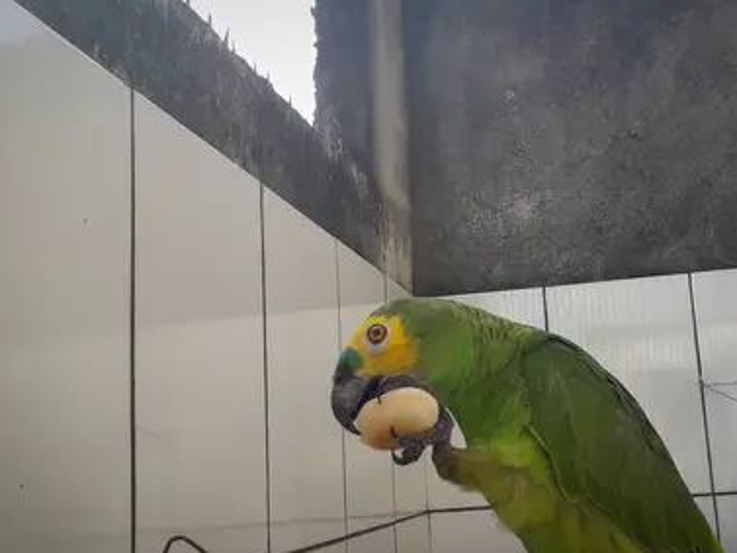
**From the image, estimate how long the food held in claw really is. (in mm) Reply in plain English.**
38 millimeters or so.

